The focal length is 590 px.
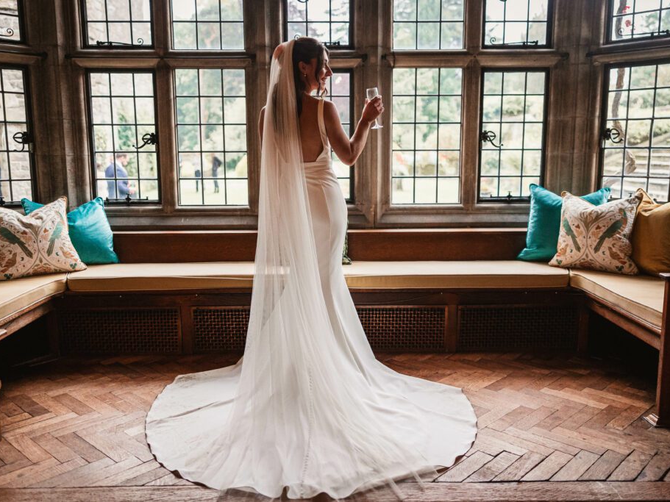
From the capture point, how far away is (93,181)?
4966 millimetres

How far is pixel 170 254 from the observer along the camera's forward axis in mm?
4740

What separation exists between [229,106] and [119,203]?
1.25 metres

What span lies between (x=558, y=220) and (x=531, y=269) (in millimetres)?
525

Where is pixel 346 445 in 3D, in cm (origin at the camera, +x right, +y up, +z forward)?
(5, -85, 260)

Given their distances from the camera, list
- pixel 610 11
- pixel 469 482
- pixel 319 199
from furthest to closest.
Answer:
pixel 610 11, pixel 319 199, pixel 469 482

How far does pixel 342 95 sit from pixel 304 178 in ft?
7.47

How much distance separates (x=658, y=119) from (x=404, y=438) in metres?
3.39

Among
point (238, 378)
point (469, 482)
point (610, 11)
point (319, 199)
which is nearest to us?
point (469, 482)

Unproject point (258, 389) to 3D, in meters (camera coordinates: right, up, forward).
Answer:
(-0.36, -0.65, 2.76)

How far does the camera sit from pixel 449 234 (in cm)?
477

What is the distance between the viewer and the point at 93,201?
4.72m

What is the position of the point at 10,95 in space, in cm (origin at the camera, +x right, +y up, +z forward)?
(-256, 122, 468)

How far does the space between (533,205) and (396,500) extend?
2928mm

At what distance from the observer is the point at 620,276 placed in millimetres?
3974

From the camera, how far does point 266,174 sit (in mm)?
2812

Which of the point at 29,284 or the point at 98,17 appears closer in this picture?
the point at 29,284

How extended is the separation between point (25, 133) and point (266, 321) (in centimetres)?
317

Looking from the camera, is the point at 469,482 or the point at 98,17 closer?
the point at 469,482

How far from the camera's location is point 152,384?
367 cm

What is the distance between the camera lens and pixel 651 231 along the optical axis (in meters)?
3.98

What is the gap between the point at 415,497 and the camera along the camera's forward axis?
7.81 ft
